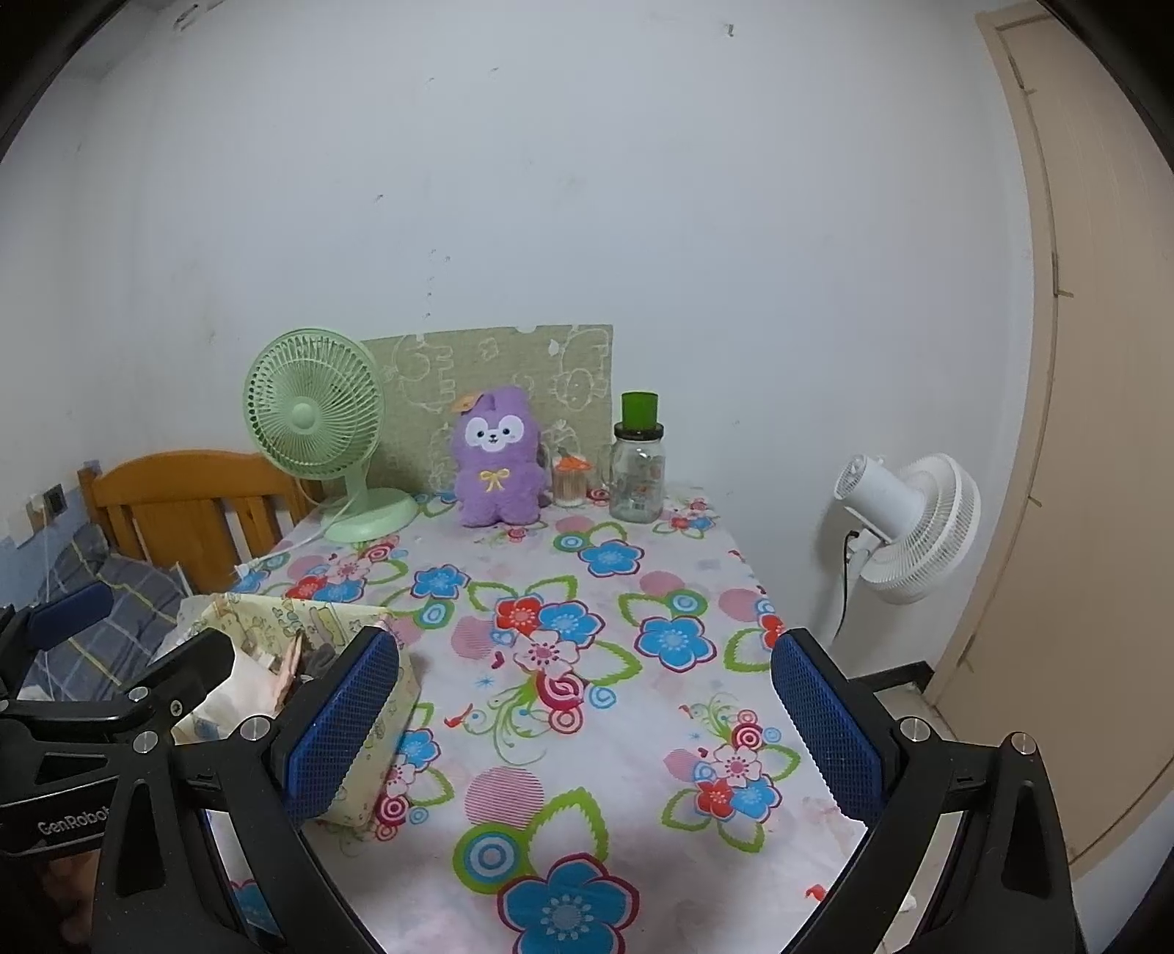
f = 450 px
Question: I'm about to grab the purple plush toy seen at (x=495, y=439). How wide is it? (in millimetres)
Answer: The purple plush toy seen at (x=495, y=439): about 128 millimetres.

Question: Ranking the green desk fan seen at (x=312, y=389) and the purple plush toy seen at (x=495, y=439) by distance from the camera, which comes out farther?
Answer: Farther: the purple plush toy

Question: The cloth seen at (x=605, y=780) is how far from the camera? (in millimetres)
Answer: Maybe 291 millimetres.

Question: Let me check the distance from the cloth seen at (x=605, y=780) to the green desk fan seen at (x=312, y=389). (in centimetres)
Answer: 55.1 centimetres

